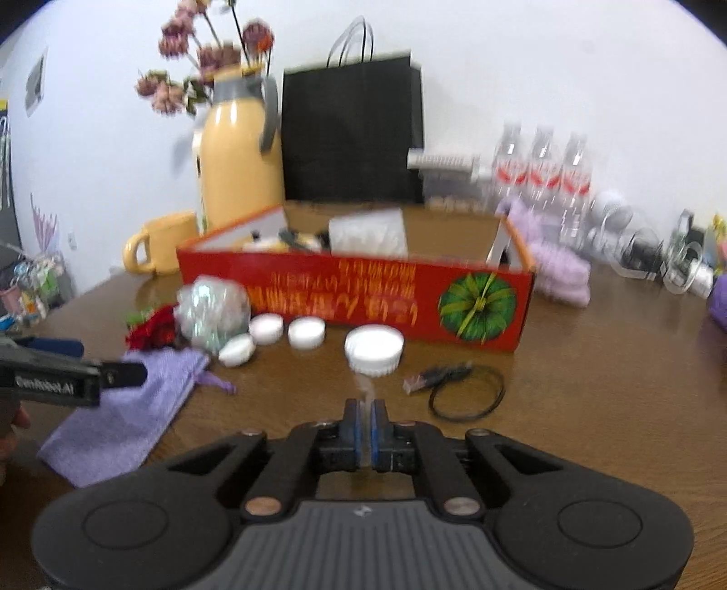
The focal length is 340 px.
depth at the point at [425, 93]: 52.1 centimeters
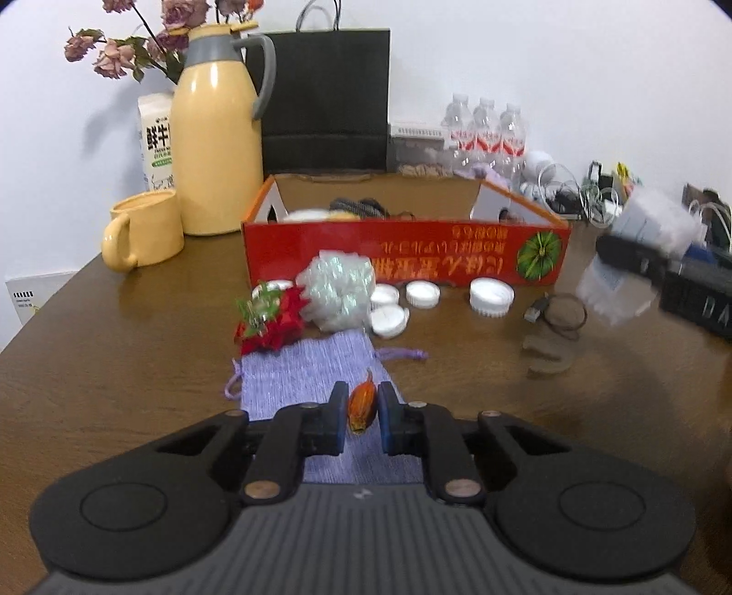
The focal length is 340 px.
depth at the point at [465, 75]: 57.6 centimeters
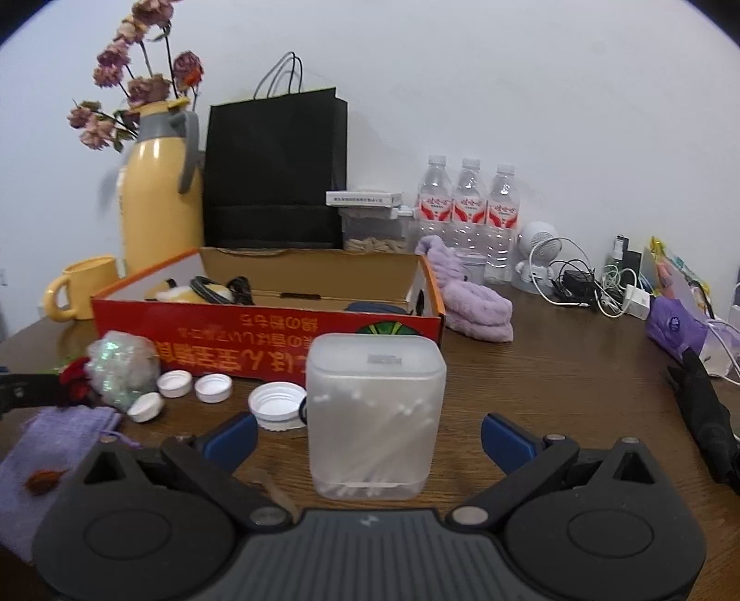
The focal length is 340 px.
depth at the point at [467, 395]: 27.3 centimeters
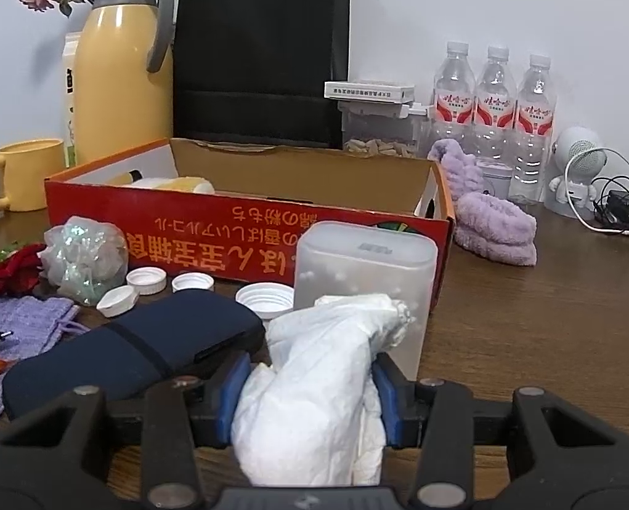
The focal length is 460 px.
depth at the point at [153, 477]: 6.1 centimeters
